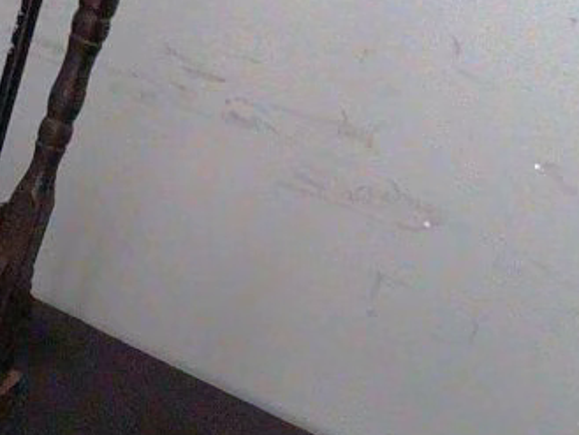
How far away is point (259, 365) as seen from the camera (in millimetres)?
446

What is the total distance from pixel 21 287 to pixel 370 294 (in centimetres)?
21.6

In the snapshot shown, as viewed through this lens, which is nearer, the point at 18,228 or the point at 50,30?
the point at 18,228

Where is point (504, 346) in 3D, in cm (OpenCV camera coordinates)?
(12.5, 7.6, 42.1)

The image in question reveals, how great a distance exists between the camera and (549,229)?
401 millimetres

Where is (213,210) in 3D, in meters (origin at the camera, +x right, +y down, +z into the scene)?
(-0.047, -0.004, 0.425)

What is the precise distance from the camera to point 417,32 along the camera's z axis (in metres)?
0.385

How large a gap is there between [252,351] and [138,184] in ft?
0.426

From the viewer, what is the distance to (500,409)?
432mm

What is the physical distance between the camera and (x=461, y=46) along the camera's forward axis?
38.4 cm

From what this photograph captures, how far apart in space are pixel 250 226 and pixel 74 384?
142 millimetres

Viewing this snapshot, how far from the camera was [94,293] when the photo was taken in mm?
452

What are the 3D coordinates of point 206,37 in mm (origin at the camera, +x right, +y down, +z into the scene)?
(-48, -101, 401)

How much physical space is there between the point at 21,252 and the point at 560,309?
0.982ft

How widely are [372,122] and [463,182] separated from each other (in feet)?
0.197

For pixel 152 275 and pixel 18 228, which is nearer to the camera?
pixel 18 228

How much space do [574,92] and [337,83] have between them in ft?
0.393

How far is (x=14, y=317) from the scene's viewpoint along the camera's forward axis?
29.0 centimetres

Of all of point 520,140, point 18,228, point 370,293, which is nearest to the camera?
point 18,228

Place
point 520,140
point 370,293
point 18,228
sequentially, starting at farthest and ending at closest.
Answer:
point 370,293, point 520,140, point 18,228

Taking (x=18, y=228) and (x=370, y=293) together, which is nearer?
(x=18, y=228)

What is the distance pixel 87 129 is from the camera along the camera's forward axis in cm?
42.4

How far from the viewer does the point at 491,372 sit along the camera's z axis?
0.427 meters
